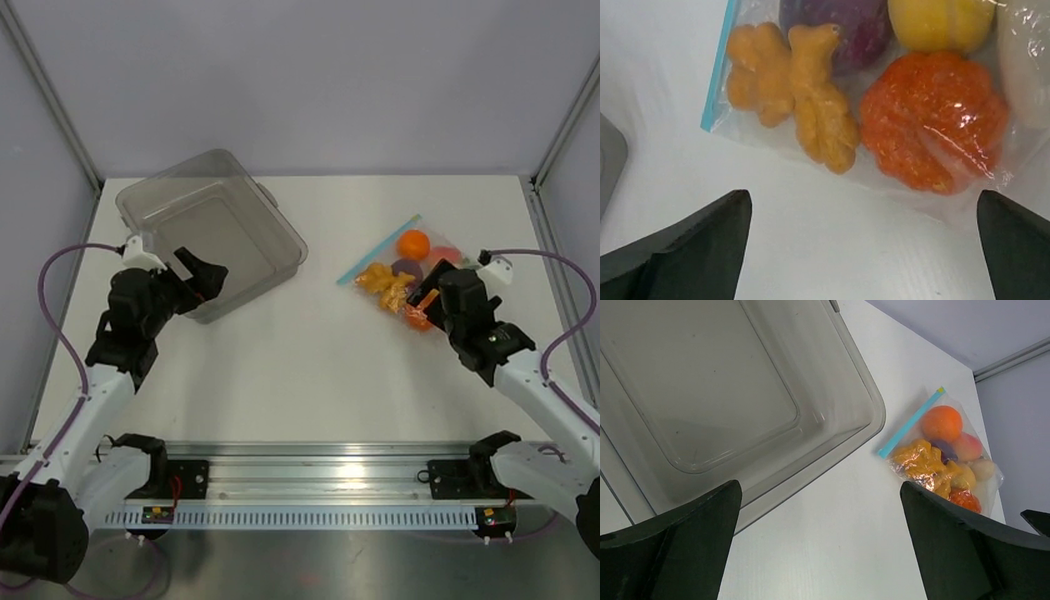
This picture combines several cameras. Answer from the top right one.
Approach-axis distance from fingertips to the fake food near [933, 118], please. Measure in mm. The fake food near [933, 118] is 66 mm ahead.
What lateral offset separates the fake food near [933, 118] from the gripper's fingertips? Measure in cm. Just about 3.5 cm right.
